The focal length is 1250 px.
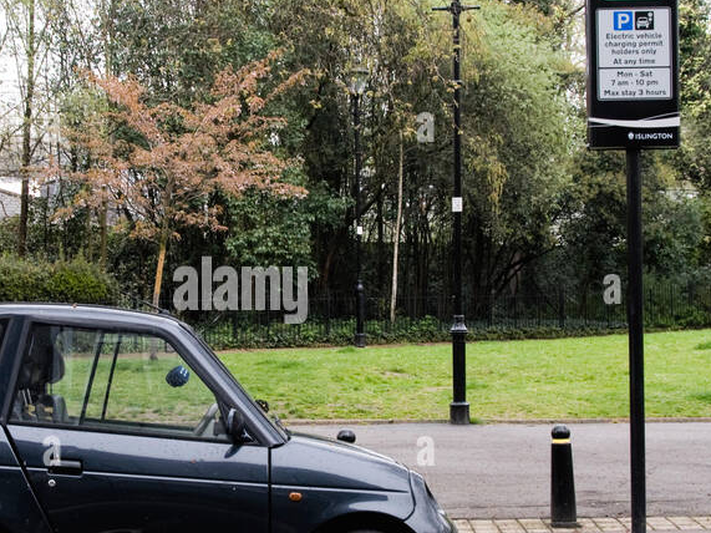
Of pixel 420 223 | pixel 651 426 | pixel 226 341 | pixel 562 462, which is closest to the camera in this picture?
pixel 562 462

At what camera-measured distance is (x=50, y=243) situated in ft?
111

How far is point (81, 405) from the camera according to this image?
21.6 feet

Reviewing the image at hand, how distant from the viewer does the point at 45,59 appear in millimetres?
31856

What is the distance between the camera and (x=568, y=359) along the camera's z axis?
80.8ft

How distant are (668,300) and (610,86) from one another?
28.9 metres

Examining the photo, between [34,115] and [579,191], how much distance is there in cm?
1562

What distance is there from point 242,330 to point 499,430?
13775mm

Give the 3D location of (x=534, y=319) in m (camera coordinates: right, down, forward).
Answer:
(4.89, 1.48, 34.89)

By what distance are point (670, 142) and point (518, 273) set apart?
30.4 m

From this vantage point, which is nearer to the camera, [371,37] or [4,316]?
[4,316]

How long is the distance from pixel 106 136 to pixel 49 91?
284cm

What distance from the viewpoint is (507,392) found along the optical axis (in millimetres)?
20424

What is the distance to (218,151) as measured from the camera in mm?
29556

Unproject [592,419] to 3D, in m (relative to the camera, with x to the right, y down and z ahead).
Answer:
(3.35, 2.19, 18.09)

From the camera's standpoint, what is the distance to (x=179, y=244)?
107 feet

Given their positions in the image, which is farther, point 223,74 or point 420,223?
point 420,223

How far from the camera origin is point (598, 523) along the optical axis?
1057 centimetres

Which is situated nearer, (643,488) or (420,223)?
(643,488)

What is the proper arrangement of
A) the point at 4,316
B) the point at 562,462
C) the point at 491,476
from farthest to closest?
the point at 491,476
the point at 562,462
the point at 4,316

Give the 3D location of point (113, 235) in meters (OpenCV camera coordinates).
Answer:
(-6.13, -0.78, 31.42)

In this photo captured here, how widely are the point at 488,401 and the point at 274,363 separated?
5231mm

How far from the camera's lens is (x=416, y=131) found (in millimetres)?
32372
